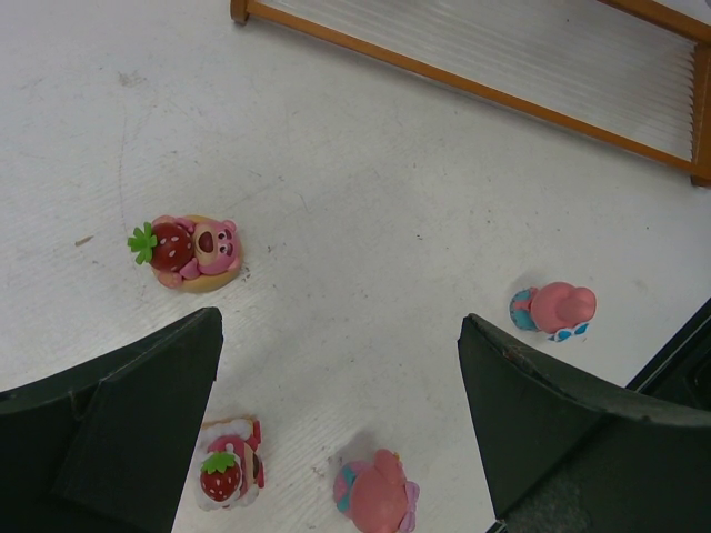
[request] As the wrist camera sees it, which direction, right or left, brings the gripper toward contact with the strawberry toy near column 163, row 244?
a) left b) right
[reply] a)
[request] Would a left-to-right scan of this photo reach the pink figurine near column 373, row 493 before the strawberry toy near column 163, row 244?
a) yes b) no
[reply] b)
